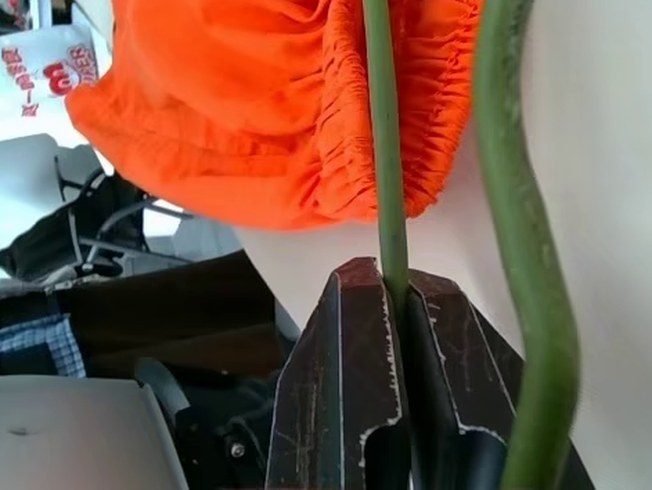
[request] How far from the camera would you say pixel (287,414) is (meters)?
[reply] 0.062 meters.
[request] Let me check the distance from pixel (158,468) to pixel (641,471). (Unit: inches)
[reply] 8.7 inches.
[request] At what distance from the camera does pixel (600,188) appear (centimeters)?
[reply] 12.5 centimeters.
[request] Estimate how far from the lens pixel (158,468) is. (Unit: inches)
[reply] 10.5 inches.
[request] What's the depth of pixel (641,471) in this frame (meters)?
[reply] 0.119 meters.
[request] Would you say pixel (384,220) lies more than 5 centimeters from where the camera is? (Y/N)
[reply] Y.
